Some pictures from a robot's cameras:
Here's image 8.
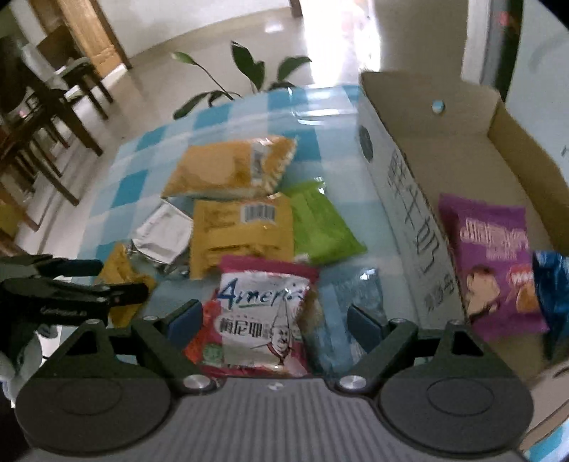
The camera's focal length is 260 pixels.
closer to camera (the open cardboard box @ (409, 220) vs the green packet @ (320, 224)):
open cardboard box
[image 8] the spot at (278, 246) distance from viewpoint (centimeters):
19
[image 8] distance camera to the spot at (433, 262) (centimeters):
13
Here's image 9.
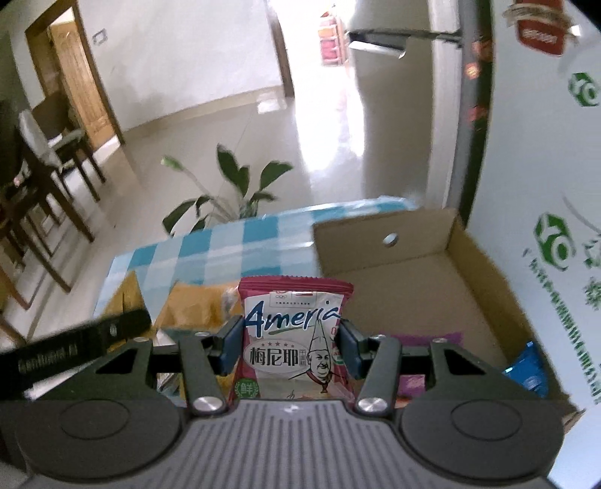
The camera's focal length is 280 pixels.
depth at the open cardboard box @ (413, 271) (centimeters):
33
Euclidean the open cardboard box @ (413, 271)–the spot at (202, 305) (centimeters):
26
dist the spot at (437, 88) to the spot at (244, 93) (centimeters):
229
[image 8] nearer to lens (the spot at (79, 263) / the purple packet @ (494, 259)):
purple packet @ (494, 259)
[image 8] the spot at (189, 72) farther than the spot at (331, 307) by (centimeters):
114
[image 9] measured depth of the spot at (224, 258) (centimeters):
40
